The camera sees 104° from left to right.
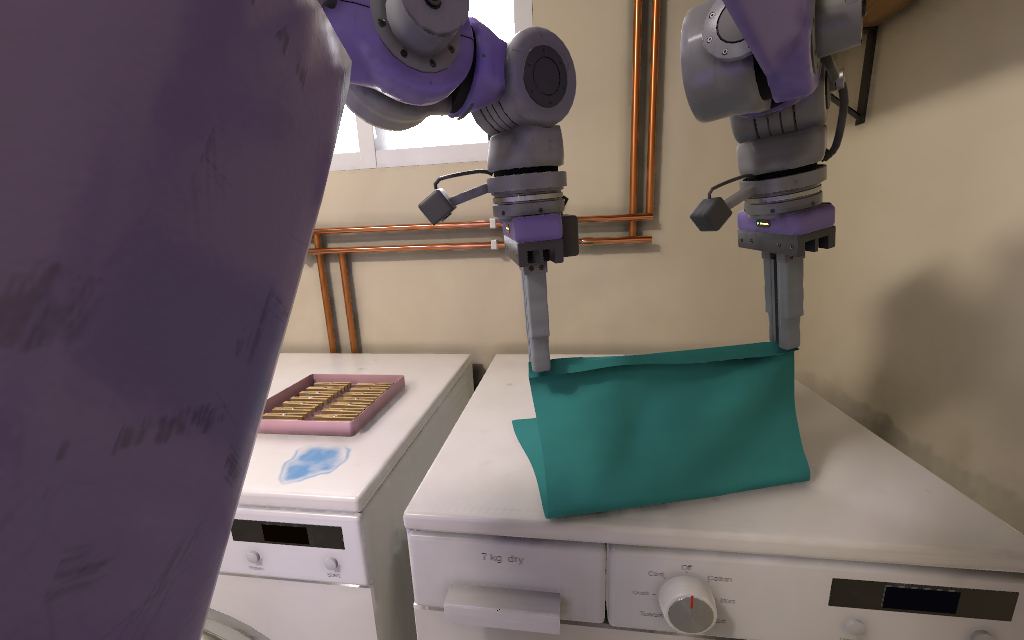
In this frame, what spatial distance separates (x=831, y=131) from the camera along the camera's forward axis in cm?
73.7

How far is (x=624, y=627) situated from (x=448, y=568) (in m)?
0.20

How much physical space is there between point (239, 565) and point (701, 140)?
3.509ft

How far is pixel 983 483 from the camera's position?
1.542ft

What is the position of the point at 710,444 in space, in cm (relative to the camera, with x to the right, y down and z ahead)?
(20.9, 13.1, 42.3)

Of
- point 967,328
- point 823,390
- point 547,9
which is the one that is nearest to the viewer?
point 967,328

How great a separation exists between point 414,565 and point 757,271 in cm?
87.4

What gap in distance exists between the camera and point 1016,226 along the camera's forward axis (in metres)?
0.43

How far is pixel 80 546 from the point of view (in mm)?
25

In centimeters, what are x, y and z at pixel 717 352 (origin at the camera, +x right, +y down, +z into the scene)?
(21.9, 3.5, 42.8)

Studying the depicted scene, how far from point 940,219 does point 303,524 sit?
35.01 inches

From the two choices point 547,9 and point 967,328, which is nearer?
point 967,328

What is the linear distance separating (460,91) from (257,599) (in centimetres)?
64.8

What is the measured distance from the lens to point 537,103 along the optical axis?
0.30 metres

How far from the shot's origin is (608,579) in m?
0.42

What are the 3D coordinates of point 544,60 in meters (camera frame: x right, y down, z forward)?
(0.024, -0.192, 0.297)

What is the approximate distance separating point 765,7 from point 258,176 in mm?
270

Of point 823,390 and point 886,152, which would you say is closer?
point 886,152

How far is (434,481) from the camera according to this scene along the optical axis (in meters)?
0.49

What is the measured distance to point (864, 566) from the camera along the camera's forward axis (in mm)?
374

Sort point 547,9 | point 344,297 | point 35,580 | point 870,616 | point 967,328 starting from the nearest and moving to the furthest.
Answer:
point 35,580, point 870,616, point 967,328, point 547,9, point 344,297

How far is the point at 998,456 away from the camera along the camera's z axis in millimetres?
453

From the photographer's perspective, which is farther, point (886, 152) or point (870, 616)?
point (886, 152)
